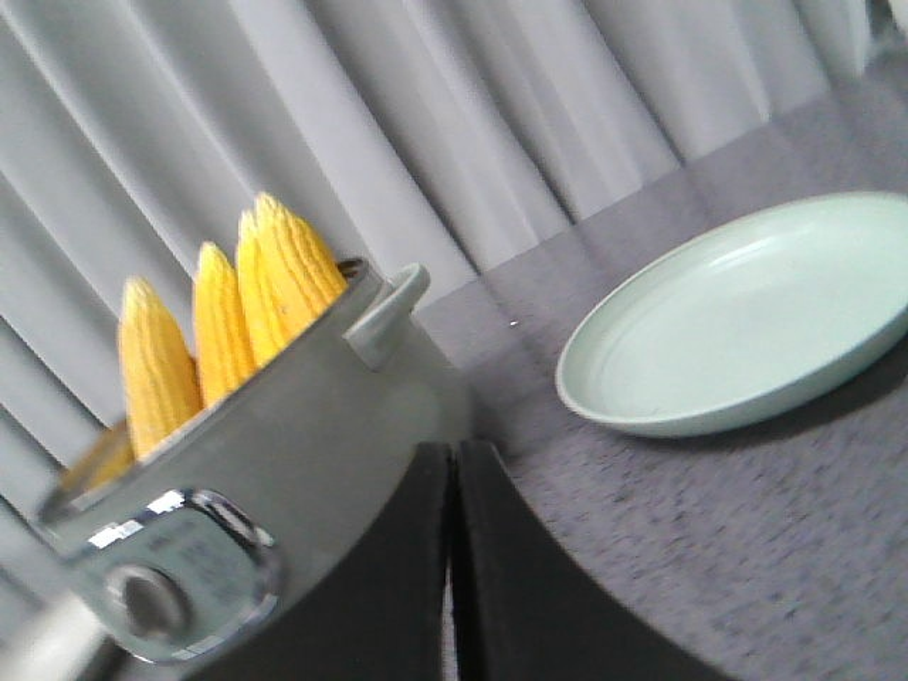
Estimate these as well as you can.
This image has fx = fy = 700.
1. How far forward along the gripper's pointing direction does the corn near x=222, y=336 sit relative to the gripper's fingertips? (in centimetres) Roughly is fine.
35 centimetres
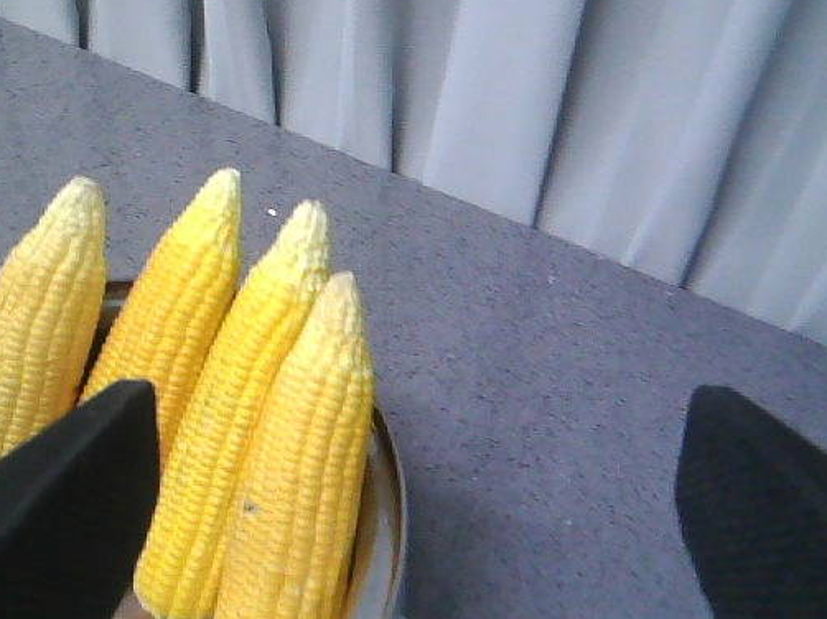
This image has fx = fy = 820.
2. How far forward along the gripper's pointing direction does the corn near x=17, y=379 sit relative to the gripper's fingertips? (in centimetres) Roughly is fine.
19 centimetres
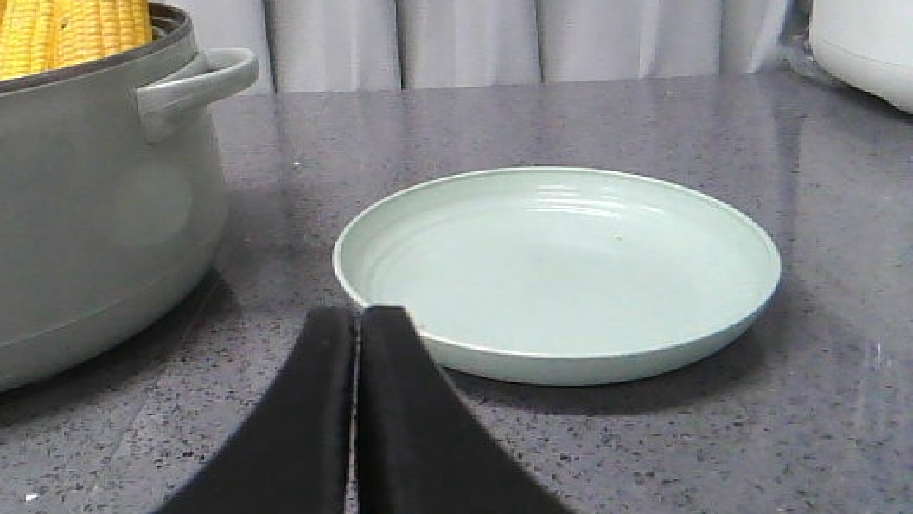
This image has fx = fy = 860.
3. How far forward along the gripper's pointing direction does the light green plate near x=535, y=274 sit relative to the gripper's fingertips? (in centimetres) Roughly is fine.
27 centimetres
